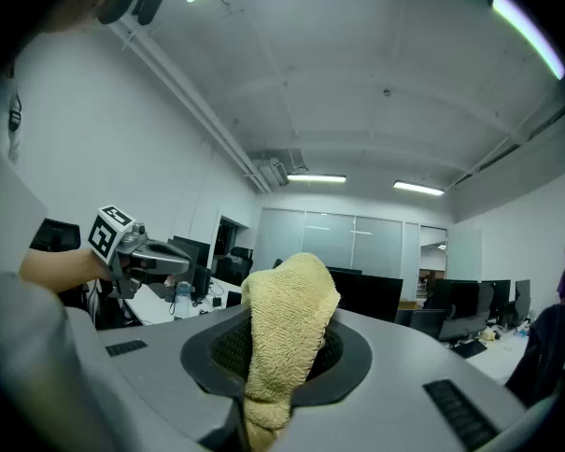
between the spot at pixel x=270, y=148 and the spot at pixel x=303, y=207 which is further from camera

the spot at pixel x=303, y=207

Please compare the spot at pixel x=384, y=235 and the spot at pixel x=259, y=113 and say which is nearer to the camera.

the spot at pixel x=259, y=113

i need the depth for the spot at pixel x=396, y=262

about 8.6 ft

In this picture, how far from the camera is the spot at pixel x=288, y=247?

about 11.0 ft

please estimate depth for the spot at pixel x=402, y=158

about 8.0 ft

